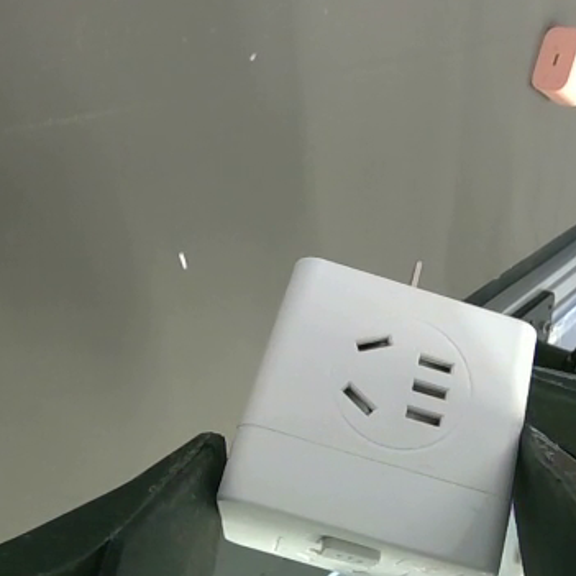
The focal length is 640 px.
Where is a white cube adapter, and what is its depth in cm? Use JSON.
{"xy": [371, 468], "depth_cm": 12.7}
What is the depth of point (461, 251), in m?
0.470
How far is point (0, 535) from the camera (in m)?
0.254
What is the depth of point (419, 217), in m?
0.410
